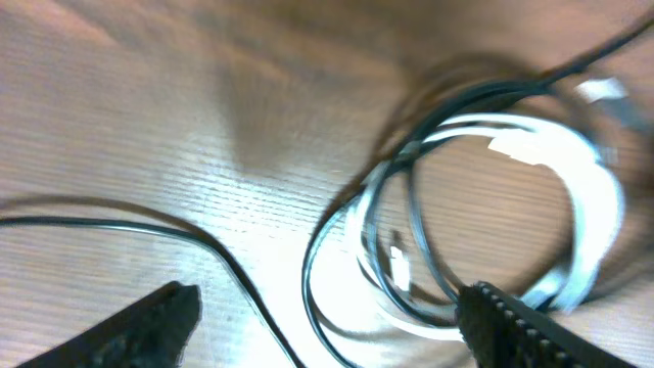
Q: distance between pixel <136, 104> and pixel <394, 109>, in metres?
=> 0.117 meters
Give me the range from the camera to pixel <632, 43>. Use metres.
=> 0.155 meters
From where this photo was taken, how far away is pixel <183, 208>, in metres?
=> 0.161 meters
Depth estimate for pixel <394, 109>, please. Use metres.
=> 0.155 meters
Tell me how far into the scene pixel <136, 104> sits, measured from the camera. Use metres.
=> 0.146 meters
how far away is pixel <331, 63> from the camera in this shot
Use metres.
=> 0.148 meters
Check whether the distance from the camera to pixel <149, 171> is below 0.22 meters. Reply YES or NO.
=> YES
